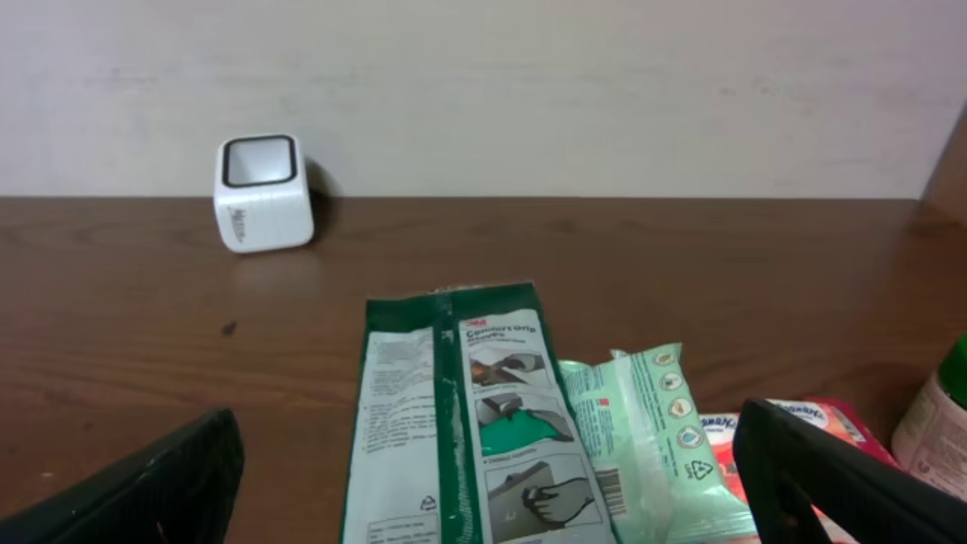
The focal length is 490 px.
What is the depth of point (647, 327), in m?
0.394
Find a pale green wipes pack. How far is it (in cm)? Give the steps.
Position in the image: (673, 505)
Edges: (596, 470), (702, 431)
Apparent size = sqrt((702 - 596)**2 + (470 - 431)**2) = 113 px
Actual size ~ 5.7 cm
Distance = focal length * actual size / apparent size = 490 * 5.7 / 113 = 24.7 cm
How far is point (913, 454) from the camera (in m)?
0.271
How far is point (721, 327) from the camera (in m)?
0.395
